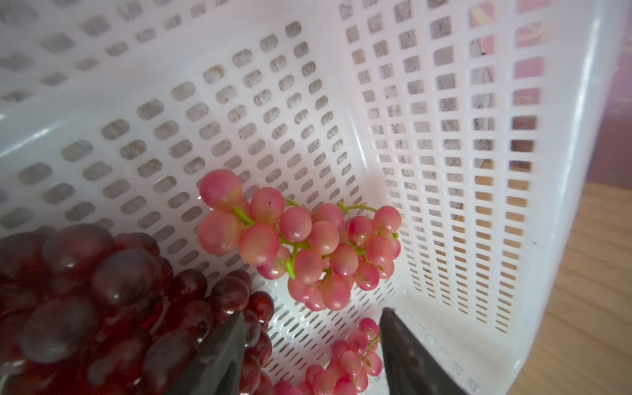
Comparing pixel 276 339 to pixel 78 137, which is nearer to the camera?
pixel 78 137

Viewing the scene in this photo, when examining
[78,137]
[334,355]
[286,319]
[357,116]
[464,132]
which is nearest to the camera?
[78,137]

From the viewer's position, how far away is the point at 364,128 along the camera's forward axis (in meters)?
0.150

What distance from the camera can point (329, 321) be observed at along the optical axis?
0.667 ft

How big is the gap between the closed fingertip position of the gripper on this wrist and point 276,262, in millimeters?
32

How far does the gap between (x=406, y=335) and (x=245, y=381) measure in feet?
0.262

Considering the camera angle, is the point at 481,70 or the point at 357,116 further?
the point at 357,116

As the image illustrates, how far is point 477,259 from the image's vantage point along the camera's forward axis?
157mm

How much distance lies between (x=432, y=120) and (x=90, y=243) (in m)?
0.156

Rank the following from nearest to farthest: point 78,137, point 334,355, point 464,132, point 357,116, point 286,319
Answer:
1. point 78,137
2. point 464,132
3. point 357,116
4. point 286,319
5. point 334,355

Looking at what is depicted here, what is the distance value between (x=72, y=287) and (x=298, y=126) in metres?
0.115

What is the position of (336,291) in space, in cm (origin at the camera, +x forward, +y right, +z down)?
(13.1, 1.3, 5.3)

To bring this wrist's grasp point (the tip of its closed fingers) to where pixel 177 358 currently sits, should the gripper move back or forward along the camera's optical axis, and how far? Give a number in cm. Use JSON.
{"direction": "back", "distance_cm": 2.0}

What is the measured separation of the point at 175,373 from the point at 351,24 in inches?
6.21

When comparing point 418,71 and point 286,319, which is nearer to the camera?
point 418,71

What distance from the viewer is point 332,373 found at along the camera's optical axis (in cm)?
18.9

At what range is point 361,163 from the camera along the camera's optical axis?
16.6 centimetres

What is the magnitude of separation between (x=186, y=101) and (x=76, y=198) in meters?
0.061

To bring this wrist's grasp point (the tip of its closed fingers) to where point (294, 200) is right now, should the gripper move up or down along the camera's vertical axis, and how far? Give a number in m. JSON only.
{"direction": "up", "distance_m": 0.046}

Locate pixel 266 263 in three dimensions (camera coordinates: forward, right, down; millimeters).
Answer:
(106, -23, 31)

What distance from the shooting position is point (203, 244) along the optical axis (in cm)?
9.7

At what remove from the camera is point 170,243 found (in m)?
0.119

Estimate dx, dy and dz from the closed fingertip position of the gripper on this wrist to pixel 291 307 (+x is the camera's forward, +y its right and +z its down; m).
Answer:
(0.079, -0.017, 0.033)

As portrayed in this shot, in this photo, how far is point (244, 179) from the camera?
0.128 m

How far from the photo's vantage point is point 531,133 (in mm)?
94

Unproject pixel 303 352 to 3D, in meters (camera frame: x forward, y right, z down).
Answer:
(0.198, -0.009, 0.132)

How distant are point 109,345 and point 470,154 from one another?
17.1cm
